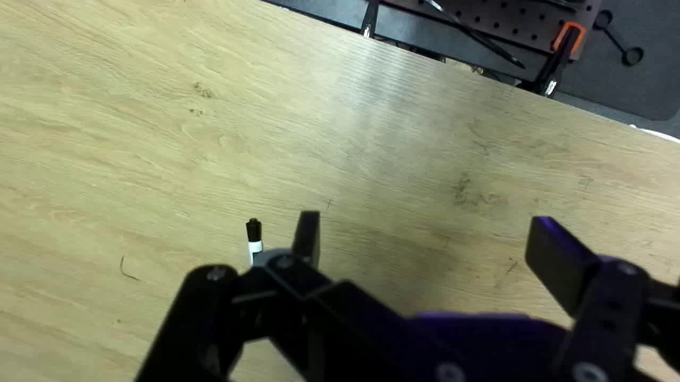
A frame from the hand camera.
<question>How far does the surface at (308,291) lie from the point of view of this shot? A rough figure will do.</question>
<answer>10 cm</answer>
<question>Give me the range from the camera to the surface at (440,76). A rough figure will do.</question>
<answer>45 cm</answer>
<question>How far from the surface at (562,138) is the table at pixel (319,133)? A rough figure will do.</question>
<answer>28 cm</answer>
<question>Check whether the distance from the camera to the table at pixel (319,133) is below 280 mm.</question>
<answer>no</answer>
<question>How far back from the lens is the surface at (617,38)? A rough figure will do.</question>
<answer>51 cm</answer>
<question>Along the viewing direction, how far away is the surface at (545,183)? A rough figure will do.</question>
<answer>46 cm</answer>
